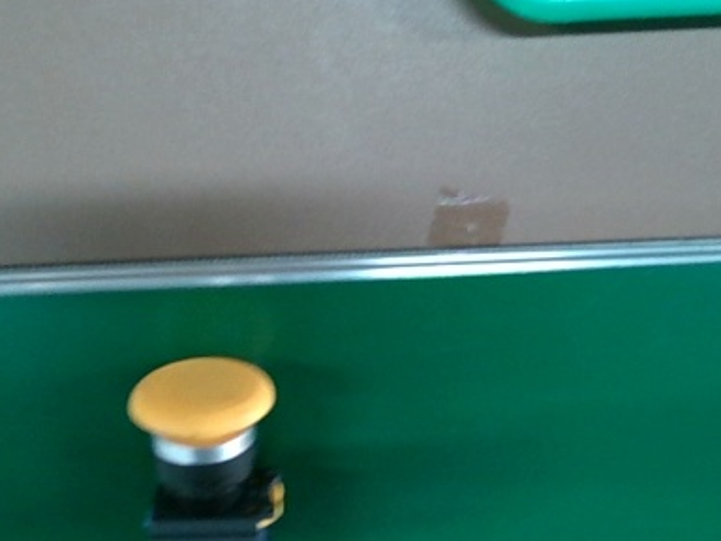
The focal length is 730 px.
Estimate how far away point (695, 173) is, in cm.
29.1
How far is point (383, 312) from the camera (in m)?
0.220
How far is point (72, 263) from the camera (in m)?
0.275
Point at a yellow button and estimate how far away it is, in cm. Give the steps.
Location: (199, 402)
Endpoints: (128, 401), (273, 401)
Apparent span = 273 - 128 = 145 px
True span ≈ 3.9 cm
Depth = focal length · true span / apparent span = 730 · 3.9 / 145 = 19.6 cm
